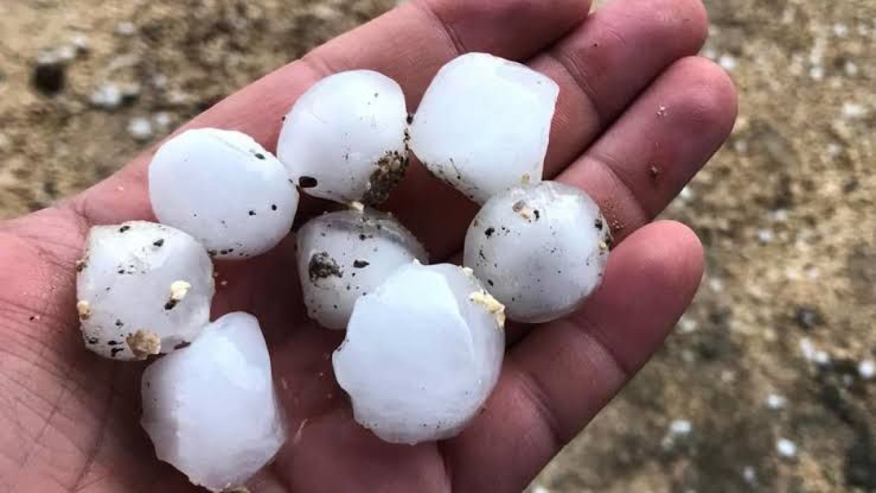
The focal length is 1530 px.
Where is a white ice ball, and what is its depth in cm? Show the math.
Pixel: (422, 352)
Opposite edges: (377, 433), (468, 270)
Size in the image = sqrt((468 - 377)^2 + (433 - 270)^2) = 187 px
Actual size ≈ 3.1 cm
Depth = focal length * actual size / size in the image = 1530 * 3.1 / 187 = 25.4 cm
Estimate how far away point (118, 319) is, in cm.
25.3
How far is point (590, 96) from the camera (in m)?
0.296
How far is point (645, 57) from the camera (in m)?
0.293
